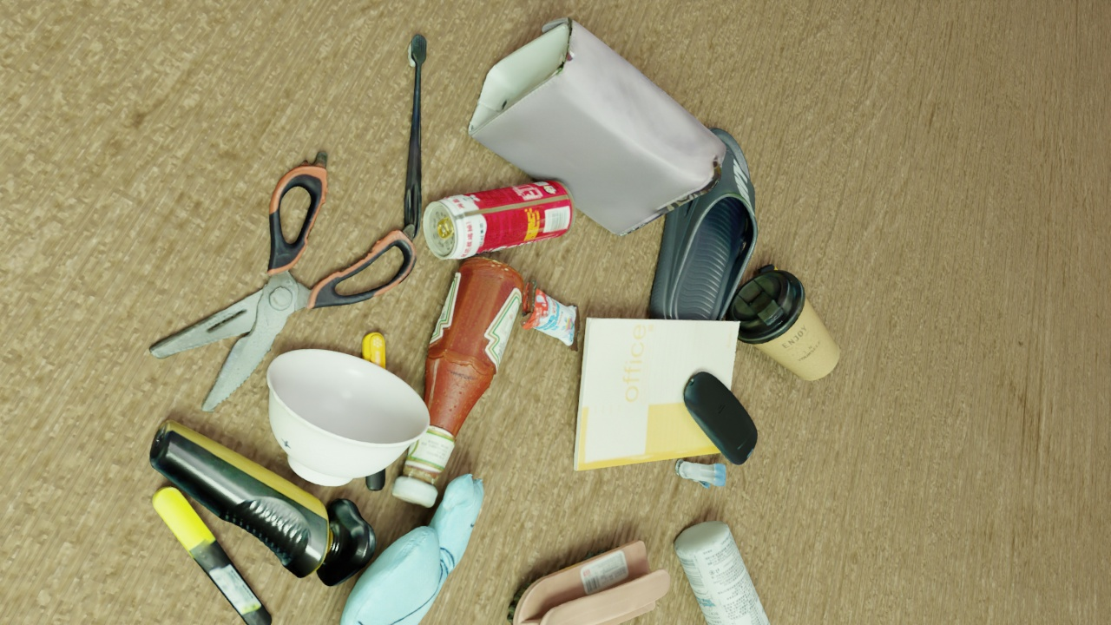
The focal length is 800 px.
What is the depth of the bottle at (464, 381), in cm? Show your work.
Edge pixels: (500, 262), (408, 503)
Physical size across the view ~ 21.0 cm
Apparent size = sqrt((500 - 408)**2 + (503 - 262)**2) = 258 px
Distance = focal length * physical size / apparent size = 800 * 21.0 / 258 = 65.1 cm
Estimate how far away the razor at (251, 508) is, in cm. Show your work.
Edge pixels: (149, 453), (374, 555)
Physical size across the view ~ 17.1 cm
Apparent size = sqrt((374 - 149)**2 + (555 - 453)**2) = 247 px
Distance = focal length * physical size / apparent size = 800 * 17.1 / 247 = 55.4 cm
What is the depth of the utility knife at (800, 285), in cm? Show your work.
Edge pixels: (762, 266), (779, 335)
Physical size across the view ~ 8.8 cm
Apparent size = sqrt((779 - 762)**2 + (335 - 266)**2) = 71 px
Distance = focal length * physical size / apparent size = 800 * 8.8 / 71 = 99.2 cm
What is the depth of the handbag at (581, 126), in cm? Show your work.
Edge pixels: (501, 59), (684, 202)
Physical size across the view ~ 21.3 cm
Apparent size = sqrt((684 - 501)**2 + (202 - 59)**2) = 232 px
Distance = focal length * physical size / apparent size = 800 * 21.3 / 232 = 73.4 cm
